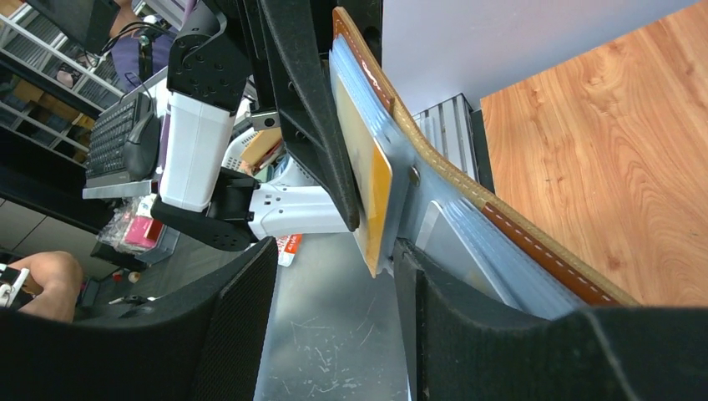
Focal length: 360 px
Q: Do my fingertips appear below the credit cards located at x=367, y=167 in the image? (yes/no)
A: Yes
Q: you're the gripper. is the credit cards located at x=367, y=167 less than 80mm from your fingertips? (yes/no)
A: Yes
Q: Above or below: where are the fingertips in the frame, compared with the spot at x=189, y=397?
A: Above
